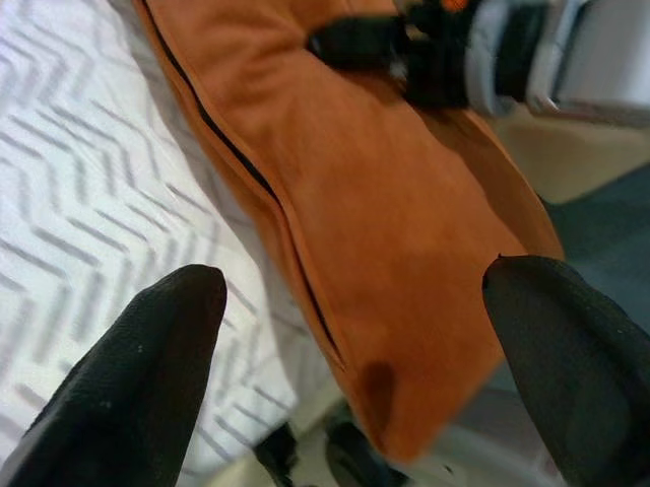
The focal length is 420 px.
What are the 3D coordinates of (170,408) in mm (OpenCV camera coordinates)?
(-27, 28, 69)

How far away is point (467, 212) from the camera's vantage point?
0.22m

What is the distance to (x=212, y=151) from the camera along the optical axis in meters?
0.23

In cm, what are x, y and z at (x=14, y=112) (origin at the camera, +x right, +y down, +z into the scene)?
(-17.6, -7.4, 22.9)

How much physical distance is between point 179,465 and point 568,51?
8.67 inches

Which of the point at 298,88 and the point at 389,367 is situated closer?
the point at 389,367

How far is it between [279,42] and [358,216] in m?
0.12

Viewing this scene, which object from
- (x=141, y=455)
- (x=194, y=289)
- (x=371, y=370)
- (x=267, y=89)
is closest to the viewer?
(x=141, y=455)

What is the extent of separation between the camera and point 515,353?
8.8 cm

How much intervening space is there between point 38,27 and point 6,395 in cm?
21.8

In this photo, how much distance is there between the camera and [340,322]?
0.19 meters

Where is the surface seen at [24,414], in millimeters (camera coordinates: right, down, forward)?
(-136, 76, 183)

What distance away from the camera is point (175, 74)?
0.755 ft

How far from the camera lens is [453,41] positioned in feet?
0.70

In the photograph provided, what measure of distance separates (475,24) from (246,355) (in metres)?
0.22

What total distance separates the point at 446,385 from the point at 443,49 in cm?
17.1

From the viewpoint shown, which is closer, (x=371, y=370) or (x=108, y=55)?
(x=371, y=370)

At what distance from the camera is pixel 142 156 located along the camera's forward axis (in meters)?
0.25

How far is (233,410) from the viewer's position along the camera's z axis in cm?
23.5

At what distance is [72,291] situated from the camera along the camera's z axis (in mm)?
207

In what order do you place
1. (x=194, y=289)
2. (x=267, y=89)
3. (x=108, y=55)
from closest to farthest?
(x=194, y=289), (x=267, y=89), (x=108, y=55)

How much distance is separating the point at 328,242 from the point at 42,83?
0.655 ft

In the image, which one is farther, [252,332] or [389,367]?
[252,332]
